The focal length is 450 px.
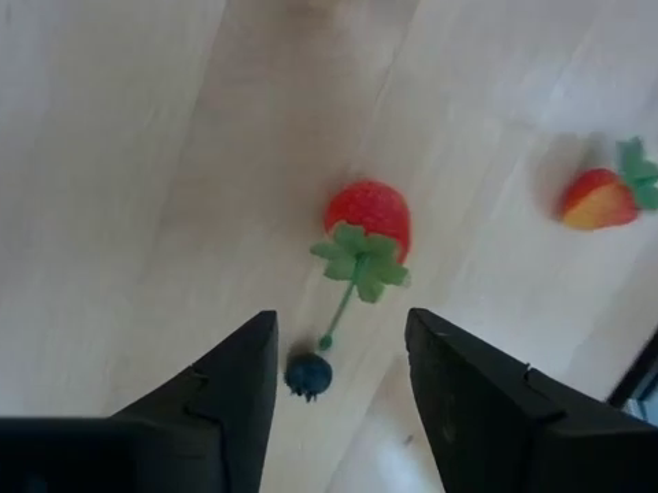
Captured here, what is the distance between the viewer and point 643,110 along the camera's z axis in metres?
0.163

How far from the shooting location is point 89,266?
113 millimetres

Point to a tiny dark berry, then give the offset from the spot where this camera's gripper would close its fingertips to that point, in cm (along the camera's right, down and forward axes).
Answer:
[309, 375], offset (-0.8, 2.4, 4.3)

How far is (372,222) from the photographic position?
0.131 m

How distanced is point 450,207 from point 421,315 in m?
0.061

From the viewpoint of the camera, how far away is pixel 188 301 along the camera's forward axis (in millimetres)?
128

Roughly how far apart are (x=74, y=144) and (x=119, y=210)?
0.062 feet

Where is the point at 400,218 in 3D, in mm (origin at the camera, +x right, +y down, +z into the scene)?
(21, -8, 136)

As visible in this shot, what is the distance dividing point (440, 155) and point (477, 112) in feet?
0.054

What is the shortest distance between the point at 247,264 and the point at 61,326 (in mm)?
55

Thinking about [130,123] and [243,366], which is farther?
[130,123]

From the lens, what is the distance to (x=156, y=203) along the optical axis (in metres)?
0.113

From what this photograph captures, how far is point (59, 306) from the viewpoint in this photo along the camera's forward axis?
0.114m

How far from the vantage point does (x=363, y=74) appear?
120 millimetres

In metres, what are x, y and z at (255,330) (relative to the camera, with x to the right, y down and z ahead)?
(-0.015, 0.017, 0.089)

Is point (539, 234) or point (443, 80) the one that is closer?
point (443, 80)

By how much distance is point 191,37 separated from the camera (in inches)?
3.96

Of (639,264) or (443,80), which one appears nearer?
(443,80)
